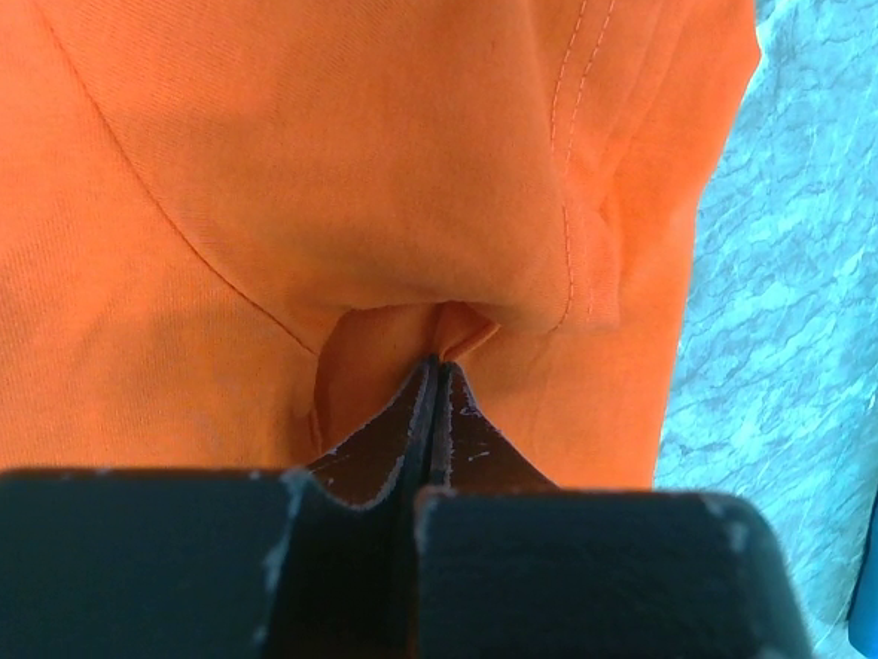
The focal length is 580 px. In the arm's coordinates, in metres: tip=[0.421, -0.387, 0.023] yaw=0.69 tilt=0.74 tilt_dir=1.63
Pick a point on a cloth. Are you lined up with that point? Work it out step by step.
Cloth: at (290, 171)
Going straight down, the gripper lands at: (438, 371)
Offset right in the image ≈ -0.037 m
Offset up in the image ≈ 0.053 m
Image right, in the arm's axes = (cos(yaw), sin(yaw)) = (cos(0.69), sin(0.69)) = (0.771, 0.637)
Image up, in the arm's axes = (-sin(yaw), cos(yaw)) = (-0.637, 0.771)
Move = offset right * image right + offset up * image up = -0.037 * (0.771, 0.637) + 0.053 * (-0.637, 0.771) = (-0.062, 0.017) m
New position = tip + move = (0.421, -0.387) + (-0.062, 0.017) = (0.359, -0.370) m
Length of the move = sqrt((-0.062)^2 + 0.017^2) = 0.064 m
Lined up (within 0.02 m)? 0.064 >= 0.02, so no
